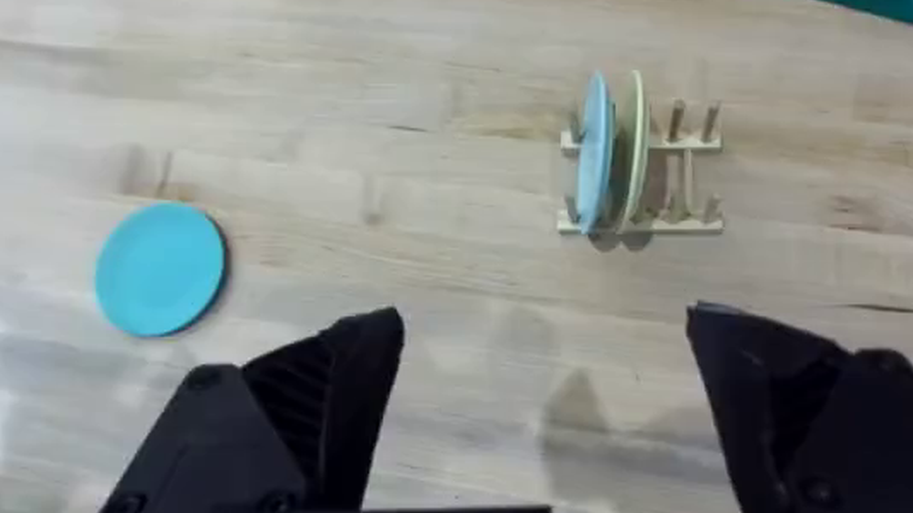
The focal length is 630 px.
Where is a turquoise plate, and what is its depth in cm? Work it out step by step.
Pixel: (159, 271)
Edges: (162, 202), (162, 336)
Size in the image = 336 - 202 = 134 px
Physical size ≈ 11.7 cm
Distance from the camera = focal length * physical size / size in the image = 630 * 11.7 / 134 = 55.0 cm
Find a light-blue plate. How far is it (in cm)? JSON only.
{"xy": [597, 146], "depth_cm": 41.4}
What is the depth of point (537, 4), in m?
0.55
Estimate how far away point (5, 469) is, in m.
0.51
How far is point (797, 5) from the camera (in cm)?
52.4
